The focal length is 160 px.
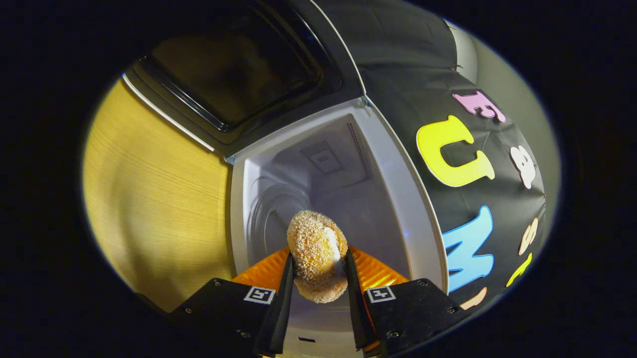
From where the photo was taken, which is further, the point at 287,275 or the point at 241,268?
the point at 241,268

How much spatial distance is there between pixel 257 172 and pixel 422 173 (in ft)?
1.62

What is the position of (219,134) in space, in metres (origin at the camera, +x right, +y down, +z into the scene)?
(-0.134, -0.072, 0.174)

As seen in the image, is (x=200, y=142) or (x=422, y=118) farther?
(x=422, y=118)

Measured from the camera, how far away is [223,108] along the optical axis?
0.15m

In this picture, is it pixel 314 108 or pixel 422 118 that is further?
pixel 422 118

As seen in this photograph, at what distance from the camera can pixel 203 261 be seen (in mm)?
133

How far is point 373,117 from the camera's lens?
0.16 metres

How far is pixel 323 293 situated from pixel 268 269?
0.171ft

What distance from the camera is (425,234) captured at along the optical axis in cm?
10.1

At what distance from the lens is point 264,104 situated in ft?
0.54

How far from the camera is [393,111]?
547mm

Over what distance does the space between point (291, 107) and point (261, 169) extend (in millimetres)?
117

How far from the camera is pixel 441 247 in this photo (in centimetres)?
9.0

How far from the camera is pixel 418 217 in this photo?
0.11 meters

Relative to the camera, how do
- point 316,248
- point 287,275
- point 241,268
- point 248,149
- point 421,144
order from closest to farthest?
1. point 287,275
2. point 316,248
3. point 241,268
4. point 248,149
5. point 421,144

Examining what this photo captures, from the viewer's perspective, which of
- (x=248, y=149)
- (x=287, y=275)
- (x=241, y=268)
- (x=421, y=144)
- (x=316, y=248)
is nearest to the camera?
(x=287, y=275)

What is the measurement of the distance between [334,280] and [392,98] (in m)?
0.76

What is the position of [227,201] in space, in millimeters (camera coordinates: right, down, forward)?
(-139, 33, 211)

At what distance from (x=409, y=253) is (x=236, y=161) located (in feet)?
0.84

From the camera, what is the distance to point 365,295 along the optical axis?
6.2 cm

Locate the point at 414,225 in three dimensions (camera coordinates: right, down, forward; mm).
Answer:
(78, 40, 108)

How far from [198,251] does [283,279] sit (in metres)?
0.14
